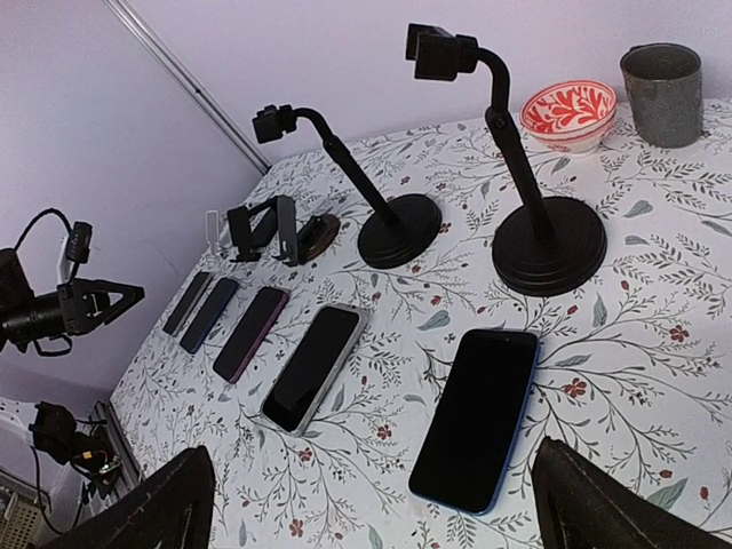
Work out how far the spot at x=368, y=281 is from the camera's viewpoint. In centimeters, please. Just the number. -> 45.8
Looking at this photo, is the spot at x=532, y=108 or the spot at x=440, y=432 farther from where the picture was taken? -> spot at x=532, y=108
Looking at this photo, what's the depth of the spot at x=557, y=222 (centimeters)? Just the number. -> 33.1
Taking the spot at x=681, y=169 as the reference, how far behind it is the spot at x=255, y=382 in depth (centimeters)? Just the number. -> 16.4
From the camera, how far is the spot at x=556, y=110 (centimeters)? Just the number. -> 40.6
